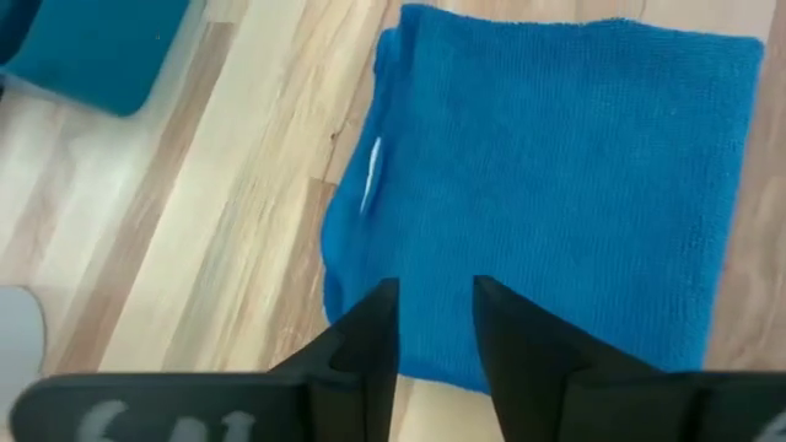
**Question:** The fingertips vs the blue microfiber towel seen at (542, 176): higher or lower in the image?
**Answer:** lower

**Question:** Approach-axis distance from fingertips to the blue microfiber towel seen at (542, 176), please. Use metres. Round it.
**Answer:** 0.06 m

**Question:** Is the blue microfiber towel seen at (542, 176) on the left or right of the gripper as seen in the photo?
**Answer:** right

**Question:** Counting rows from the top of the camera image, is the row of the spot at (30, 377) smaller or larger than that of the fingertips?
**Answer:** larger

